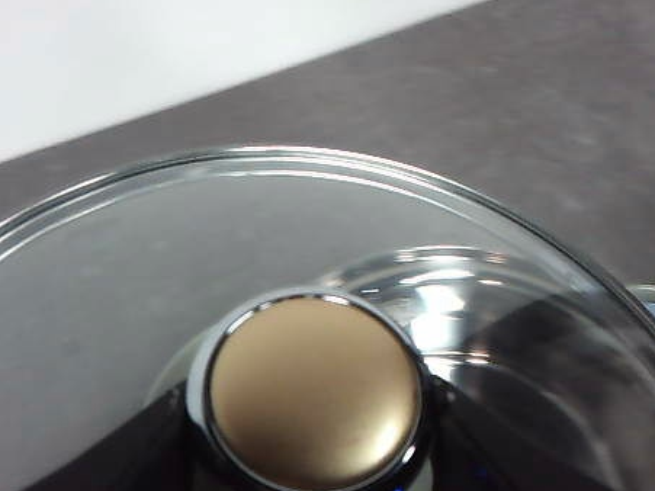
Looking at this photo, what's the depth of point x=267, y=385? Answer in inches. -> 4.2 in.
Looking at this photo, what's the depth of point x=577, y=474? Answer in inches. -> 3.6 in.
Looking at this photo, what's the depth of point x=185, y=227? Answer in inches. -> 7.5 in.
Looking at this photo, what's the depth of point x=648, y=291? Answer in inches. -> 15.2 in.
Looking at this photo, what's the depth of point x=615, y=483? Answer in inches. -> 6.3 in.
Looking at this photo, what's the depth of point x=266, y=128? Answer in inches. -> 28.7 in.
